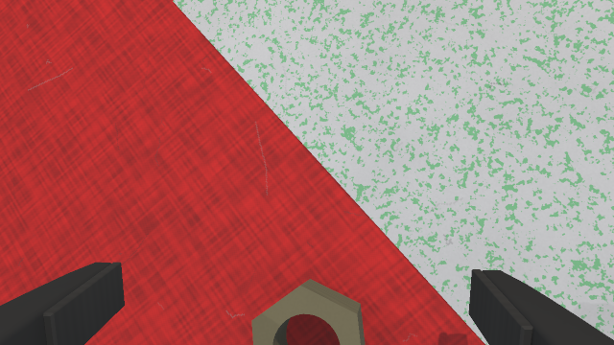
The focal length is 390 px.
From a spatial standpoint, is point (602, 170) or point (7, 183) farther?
point (7, 183)

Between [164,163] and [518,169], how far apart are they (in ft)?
0.412

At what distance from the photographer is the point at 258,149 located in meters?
0.145

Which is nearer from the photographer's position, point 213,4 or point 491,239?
point 491,239

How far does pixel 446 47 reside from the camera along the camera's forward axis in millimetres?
137

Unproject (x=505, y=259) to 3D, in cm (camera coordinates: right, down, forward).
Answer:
(6.2, 2.7, 12.4)

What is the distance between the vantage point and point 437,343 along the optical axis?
125mm

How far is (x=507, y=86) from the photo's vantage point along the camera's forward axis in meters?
0.132

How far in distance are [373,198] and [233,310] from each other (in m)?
0.063

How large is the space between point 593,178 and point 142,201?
15.5 centimetres

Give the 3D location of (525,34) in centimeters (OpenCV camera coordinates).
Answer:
(7.4, -4.7, 13.3)

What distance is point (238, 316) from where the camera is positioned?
0.452 feet

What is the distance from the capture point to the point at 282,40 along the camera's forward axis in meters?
0.149

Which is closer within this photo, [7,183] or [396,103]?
[396,103]

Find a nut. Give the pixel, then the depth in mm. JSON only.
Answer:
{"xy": [314, 304], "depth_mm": 117}

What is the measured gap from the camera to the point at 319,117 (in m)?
0.142

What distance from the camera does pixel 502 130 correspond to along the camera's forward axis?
0.130m

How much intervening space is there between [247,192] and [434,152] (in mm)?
67
